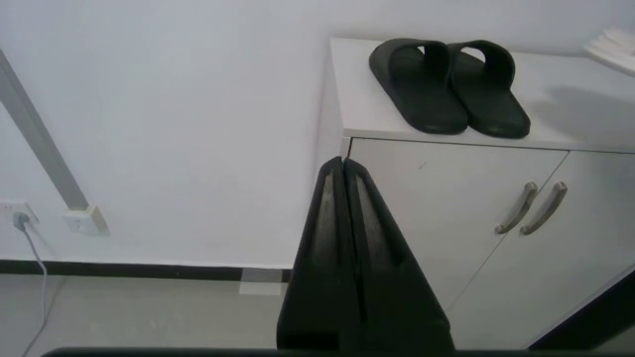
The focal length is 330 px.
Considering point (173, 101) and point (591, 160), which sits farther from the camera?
point (173, 101)

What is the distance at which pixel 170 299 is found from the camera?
956 millimetres

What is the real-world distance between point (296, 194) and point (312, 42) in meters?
0.357

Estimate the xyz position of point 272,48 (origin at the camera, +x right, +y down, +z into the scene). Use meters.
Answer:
(-0.073, -0.236, 0.571)

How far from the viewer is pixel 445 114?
1.123 ft

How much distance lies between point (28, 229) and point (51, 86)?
1.546 feet

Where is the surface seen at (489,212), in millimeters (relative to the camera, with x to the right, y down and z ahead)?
(233, 41, 428)

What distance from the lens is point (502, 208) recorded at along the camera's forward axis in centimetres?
42.5

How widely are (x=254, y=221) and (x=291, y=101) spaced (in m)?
0.360

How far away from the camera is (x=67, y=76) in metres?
0.589

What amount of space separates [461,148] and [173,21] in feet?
1.615

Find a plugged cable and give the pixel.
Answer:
[18,219]

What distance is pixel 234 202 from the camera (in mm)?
804

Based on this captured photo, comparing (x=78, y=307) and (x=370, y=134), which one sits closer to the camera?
(x=370, y=134)

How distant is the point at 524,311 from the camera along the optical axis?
635mm

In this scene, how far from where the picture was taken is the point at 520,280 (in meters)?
0.552

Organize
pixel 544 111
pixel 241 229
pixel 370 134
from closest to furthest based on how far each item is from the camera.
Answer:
pixel 370 134
pixel 544 111
pixel 241 229

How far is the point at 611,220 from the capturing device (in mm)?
455
